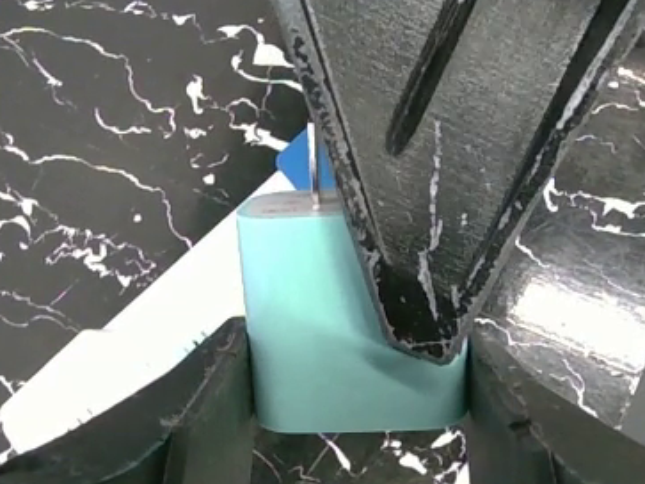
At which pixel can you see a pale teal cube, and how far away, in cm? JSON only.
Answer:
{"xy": [336, 346], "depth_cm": 13.2}

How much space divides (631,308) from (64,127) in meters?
0.34

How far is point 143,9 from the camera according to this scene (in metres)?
0.43

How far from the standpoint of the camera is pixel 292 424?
9.0cm

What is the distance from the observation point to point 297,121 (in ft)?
1.31

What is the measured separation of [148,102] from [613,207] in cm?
27.4

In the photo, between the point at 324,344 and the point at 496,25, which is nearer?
the point at 496,25

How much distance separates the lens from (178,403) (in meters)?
0.10

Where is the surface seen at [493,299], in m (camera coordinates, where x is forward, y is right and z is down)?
(0.358, 0.090, 0.030)

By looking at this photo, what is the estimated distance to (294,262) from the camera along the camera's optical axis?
5.07 inches

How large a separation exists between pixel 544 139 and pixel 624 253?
0.27 meters

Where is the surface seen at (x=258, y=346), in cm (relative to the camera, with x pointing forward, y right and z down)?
(13.2, -1.2, 2.0)

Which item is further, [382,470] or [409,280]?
[382,470]

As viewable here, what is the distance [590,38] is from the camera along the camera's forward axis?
0.10m

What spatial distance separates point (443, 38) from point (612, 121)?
0.943 feet

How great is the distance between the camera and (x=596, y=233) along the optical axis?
13.76 inches

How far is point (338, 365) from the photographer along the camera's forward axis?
13.3 cm

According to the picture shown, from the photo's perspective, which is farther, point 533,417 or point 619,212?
point 619,212
